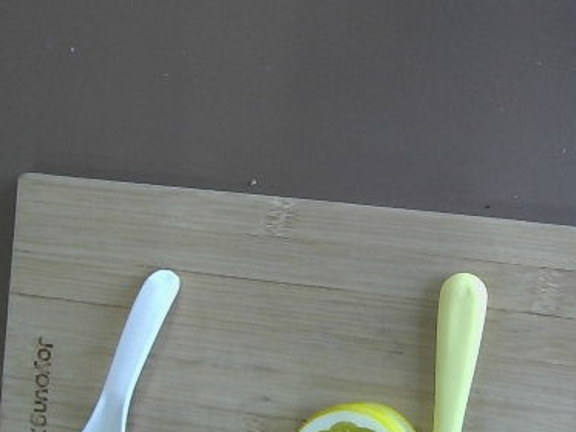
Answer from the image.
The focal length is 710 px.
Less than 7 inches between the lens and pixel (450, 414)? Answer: nope
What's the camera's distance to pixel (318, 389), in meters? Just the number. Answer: 0.352
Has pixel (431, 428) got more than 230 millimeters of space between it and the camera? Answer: yep
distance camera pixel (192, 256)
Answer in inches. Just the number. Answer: 14.5
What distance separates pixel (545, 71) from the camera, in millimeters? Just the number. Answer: 335
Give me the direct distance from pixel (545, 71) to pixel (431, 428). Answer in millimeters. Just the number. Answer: 181
